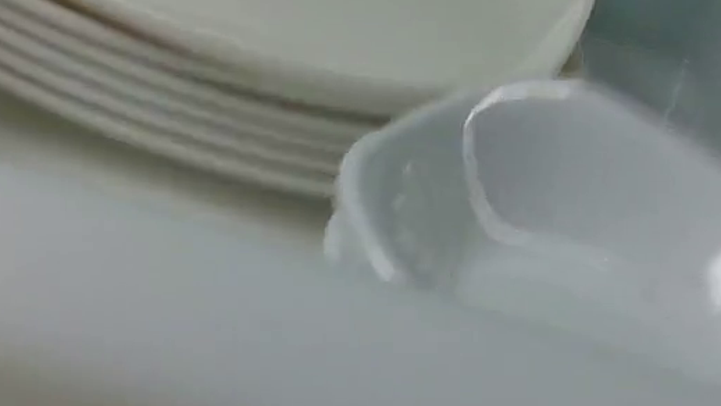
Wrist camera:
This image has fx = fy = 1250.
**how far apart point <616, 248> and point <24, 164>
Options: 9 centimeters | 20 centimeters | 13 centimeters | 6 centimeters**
20 centimeters

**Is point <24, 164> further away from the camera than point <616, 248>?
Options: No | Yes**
Yes

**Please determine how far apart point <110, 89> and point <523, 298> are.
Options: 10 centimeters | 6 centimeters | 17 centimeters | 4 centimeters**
17 centimeters

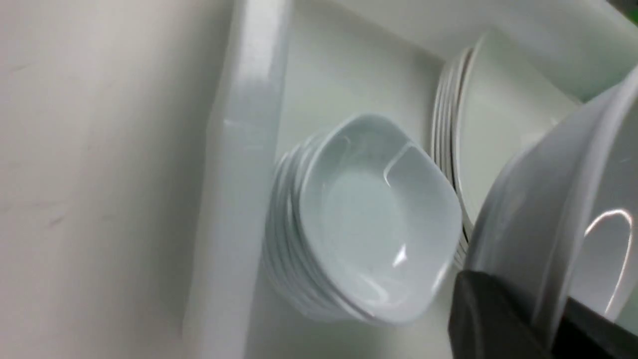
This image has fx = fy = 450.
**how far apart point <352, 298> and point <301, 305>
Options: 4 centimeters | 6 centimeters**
4 centimeters

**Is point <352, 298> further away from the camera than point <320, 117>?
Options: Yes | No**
No

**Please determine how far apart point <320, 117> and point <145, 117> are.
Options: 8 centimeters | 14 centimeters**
14 centimeters

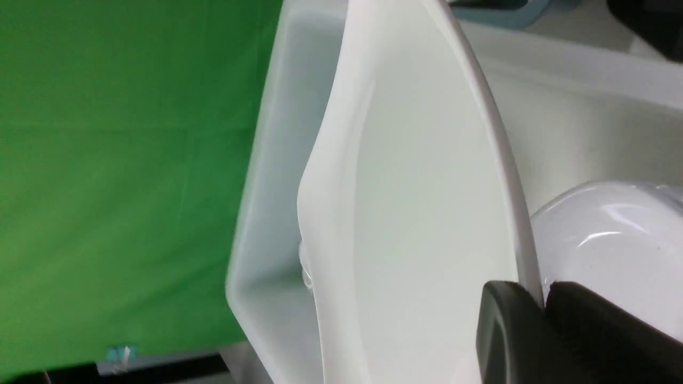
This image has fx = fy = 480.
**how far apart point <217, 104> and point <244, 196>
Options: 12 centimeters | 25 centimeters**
12 centimeters

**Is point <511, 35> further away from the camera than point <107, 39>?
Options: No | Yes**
No

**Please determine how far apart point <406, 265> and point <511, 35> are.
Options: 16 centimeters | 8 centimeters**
16 centimeters

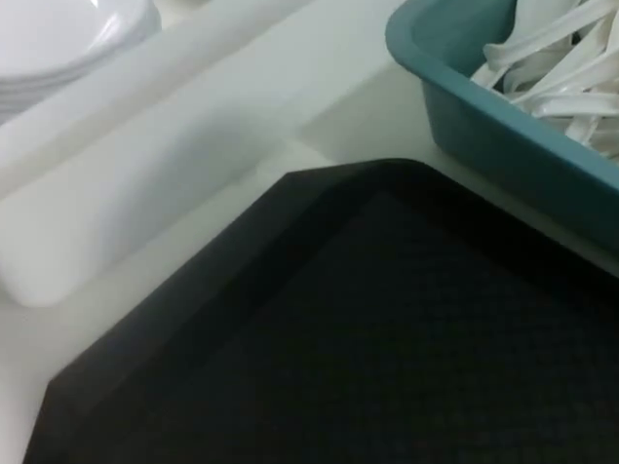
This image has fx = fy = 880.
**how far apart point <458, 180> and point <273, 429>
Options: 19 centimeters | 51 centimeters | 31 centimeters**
19 centimeters

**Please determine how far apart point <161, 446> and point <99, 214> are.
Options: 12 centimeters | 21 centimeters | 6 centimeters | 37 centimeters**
12 centimeters

